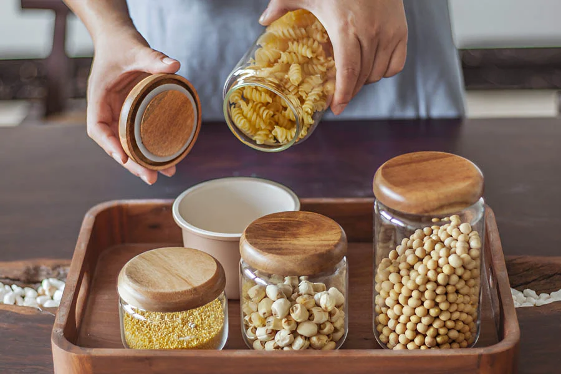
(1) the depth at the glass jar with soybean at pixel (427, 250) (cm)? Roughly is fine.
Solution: About 91 cm.
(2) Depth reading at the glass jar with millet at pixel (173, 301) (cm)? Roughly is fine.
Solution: About 89 cm.
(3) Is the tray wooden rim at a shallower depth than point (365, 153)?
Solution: Yes.
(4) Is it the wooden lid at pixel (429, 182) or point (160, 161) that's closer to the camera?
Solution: The wooden lid at pixel (429, 182).
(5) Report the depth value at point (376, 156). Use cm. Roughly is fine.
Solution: About 134 cm.
